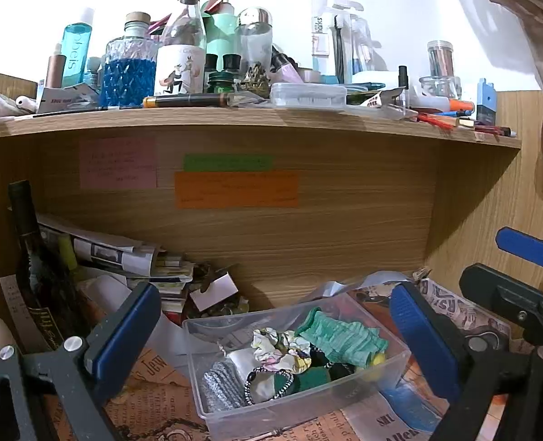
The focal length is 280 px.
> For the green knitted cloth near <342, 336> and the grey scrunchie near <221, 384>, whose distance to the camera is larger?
The green knitted cloth.
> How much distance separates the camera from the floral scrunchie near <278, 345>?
32.1 centimetres.
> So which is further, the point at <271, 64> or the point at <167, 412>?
The point at <271, 64>.
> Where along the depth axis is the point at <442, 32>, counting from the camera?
42.8 centimetres.
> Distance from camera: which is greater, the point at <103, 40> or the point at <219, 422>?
The point at <103, 40>.
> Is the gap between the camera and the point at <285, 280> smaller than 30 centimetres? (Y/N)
N.
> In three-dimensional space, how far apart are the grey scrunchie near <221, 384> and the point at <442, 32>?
75.5 centimetres.
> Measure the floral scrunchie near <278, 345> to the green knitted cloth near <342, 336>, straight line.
7.9 centimetres.
